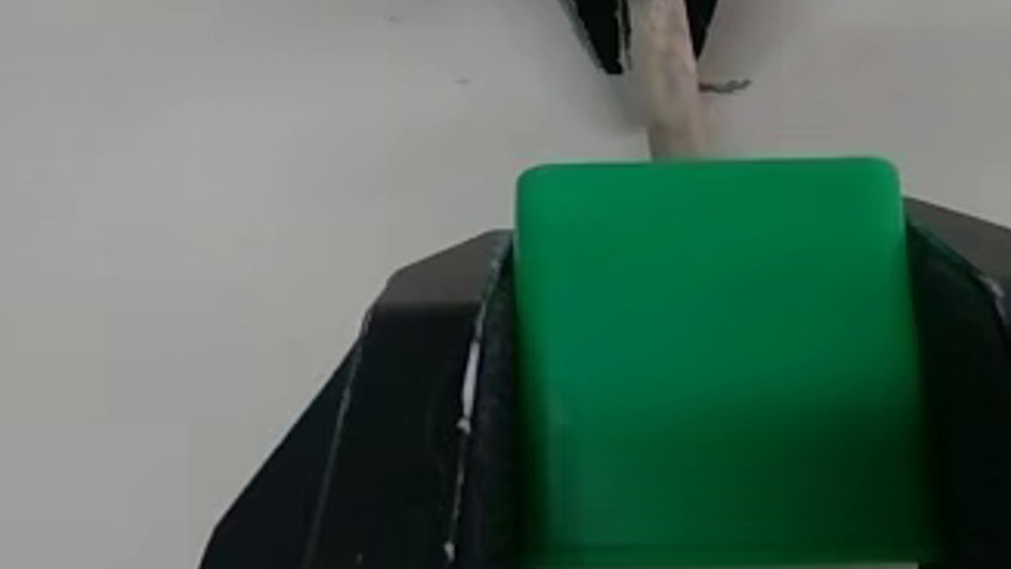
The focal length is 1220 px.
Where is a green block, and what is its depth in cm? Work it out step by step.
Location: (715, 357)
Endpoints: (522, 372), (915, 357)
Span in the image = √((915 − 522)² + (372 − 357)²) = 393 px
Actual span ≈ 2.6 cm
Depth = focal length × actual span / span in the image = 1220 × 2.6 / 393 = 8.1 cm
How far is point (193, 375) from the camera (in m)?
0.11
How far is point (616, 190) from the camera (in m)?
0.09
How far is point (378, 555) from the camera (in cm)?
6.2
